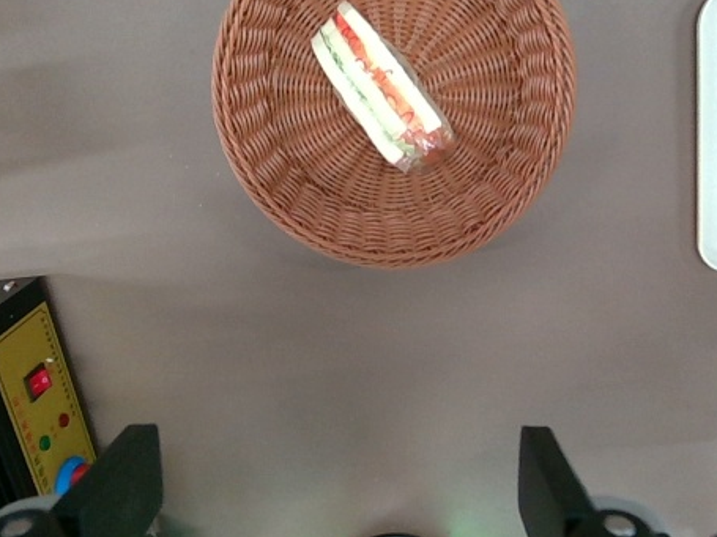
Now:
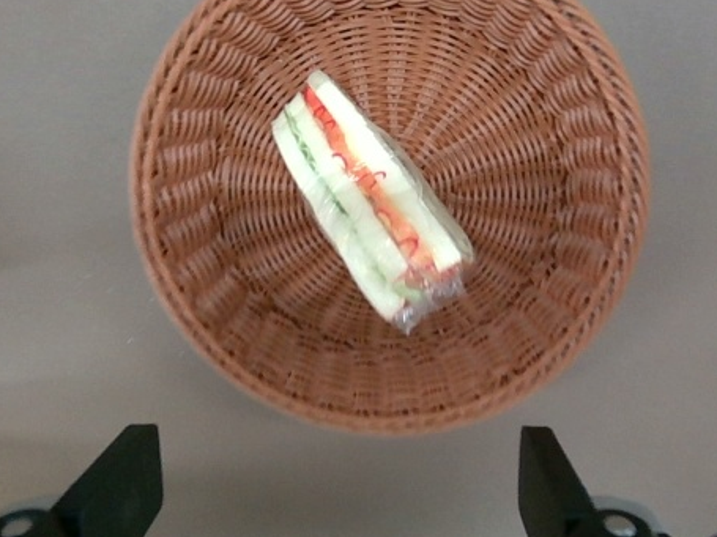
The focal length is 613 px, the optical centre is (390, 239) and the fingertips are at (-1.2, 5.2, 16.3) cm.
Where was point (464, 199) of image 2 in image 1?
[447, 98]
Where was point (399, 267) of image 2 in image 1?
[401, 129]
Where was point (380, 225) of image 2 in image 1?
[388, 105]
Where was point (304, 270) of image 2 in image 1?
[331, 150]
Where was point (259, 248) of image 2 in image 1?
[298, 133]
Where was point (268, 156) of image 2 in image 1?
[307, 65]
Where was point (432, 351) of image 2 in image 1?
[423, 213]
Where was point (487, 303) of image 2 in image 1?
[463, 177]
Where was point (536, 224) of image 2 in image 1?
[500, 119]
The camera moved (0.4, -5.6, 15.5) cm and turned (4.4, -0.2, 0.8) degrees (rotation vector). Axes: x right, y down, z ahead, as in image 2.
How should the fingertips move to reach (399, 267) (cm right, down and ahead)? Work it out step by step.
Match in image 1: (401, 129)
Lens distortion: small
With the camera's turn undone = (401, 129) rotated by (-4.4, 0.2, -0.8) degrees = (402, 177)
Shift in y = 177 - 267 = -90 px
Pixels from centre = 177 - 239 = -62 px
Depth = (focal length * move down - pixels from centre * move ahead) / shift = (613 * (-5.6) - (-62) * 15.5) / (-90) = (-3432.8 - (-961)) / (-90) = -2471.8 / (-90) = 27.5 cm
Right of the camera = (x - centre x) * depth / focal length = (399 - 390) * 27.5 / 613 = 0.4 cm
Down from the camera = (y - centre y) * depth / focal length = (267 - 239) * 27.5 / 613 = 1.3 cm
Offset = (right, down, depth) - fingertips = (0.4, 1.3, 27.5) - (-1.2, 5.2, 16.3) = (1.6, -3.9, 11.2) cm
Between the fingers? no
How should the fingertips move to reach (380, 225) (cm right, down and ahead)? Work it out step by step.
Match in image 1: (388, 105)
Lens distortion: small
With the camera's turn undone = (388, 105) rotated by (-4.4, 0.2, -0.8) degrees = (389, 154)
Shift in y = 154 - 225 = -71 px
Pixels from centre = 154 - 239 = -85 px
Depth = (focal length * move down - pixels from centre * move ahead) / shift = (613 * (-5.6) - (-85) * 15.5) / (-71) = (-3432.8 - (-1317.5)) / (-71) = -2115.3 / (-71) = 29.8 cm
Right of the camera = (x - centre x) * depth / focal length = (380 - 390) * 29.8 / 613 = -0.5 cm
Down from the camera = (y - centre y) * depth / focal length = (225 - 239) * 29.8 / 613 = -0.7 cm
Offset = (right, down, depth) - fingertips = (-0.5, -0.7, 29.8) - (-1.2, 5.2, 16.3) = (0.7, -5.9, 13.5) cm
Between the fingers? no
